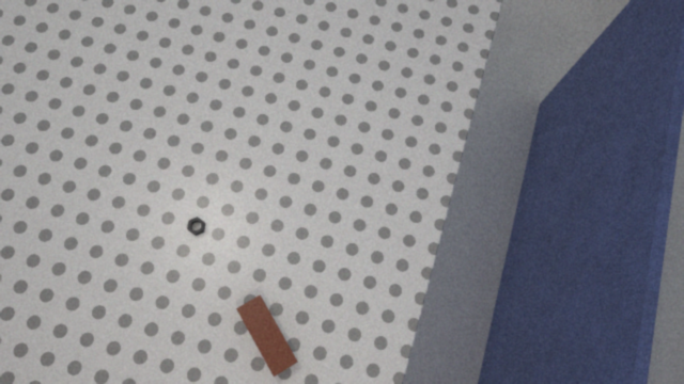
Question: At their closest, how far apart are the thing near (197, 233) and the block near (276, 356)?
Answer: 0.138 m.

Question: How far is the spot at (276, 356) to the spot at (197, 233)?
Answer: 0.233 m.

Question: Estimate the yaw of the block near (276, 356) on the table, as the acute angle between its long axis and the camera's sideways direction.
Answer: 59 degrees.

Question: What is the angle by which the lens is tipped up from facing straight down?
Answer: 18 degrees.

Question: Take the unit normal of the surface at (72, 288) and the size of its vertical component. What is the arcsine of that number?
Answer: 90 degrees.

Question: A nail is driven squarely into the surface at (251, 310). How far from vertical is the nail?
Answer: 0 degrees.

